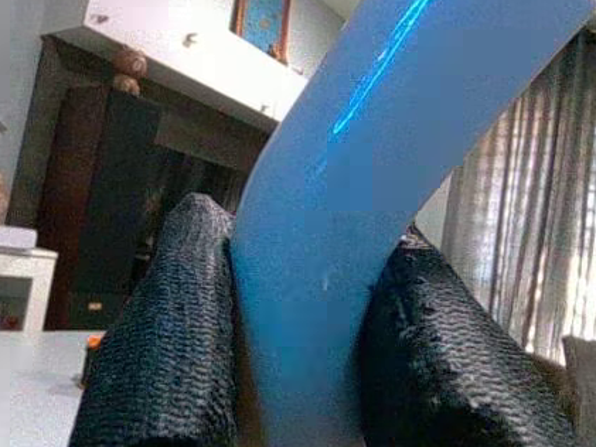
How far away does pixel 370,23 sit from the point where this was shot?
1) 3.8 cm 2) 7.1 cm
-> 2
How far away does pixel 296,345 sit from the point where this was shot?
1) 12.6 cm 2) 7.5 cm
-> 2
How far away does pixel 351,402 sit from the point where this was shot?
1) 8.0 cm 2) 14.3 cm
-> 1
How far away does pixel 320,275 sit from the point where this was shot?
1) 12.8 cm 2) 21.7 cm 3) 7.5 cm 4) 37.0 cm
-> 3
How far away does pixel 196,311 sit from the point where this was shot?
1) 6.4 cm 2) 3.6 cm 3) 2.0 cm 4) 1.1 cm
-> 1
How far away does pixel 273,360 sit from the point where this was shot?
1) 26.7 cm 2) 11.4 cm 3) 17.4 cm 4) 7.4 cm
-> 4
